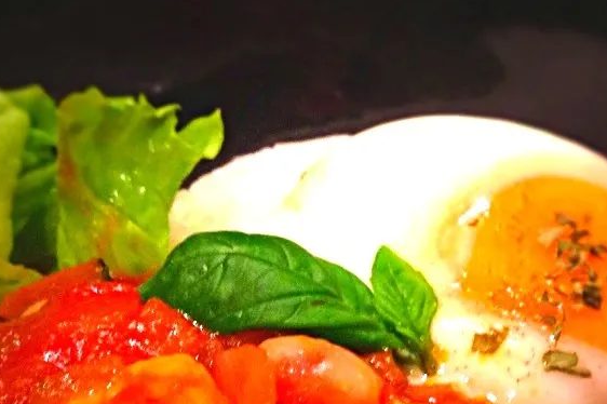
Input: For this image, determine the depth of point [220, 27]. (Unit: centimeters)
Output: ~25.9 cm.
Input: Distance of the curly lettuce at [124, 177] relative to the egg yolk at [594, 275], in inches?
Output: ~2.9 in.
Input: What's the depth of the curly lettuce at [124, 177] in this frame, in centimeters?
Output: ~23.3 cm.
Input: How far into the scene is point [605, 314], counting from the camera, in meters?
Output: ~0.229 m.
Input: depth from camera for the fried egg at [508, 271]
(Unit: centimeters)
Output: ~22.1 cm.
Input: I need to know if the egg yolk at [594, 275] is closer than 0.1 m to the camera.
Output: No.
